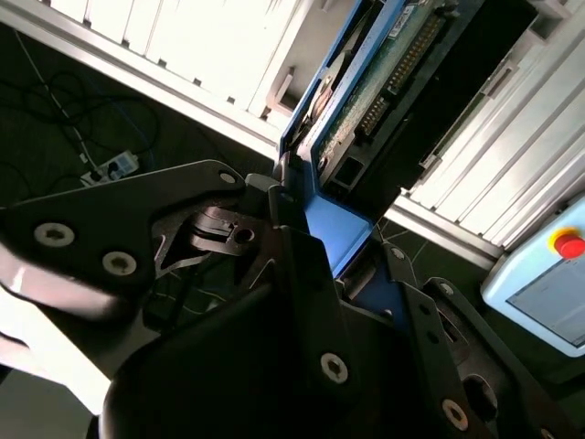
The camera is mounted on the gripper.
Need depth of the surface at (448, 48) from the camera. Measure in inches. Depth: 4.0 in.
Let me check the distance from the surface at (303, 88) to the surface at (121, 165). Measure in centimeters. It's about 113.5 cm.
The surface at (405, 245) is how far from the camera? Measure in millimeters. Looks like 1519 mm.
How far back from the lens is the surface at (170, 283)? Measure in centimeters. The depth is 157.3 cm.
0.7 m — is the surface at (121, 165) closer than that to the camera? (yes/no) no
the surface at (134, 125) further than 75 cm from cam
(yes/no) yes
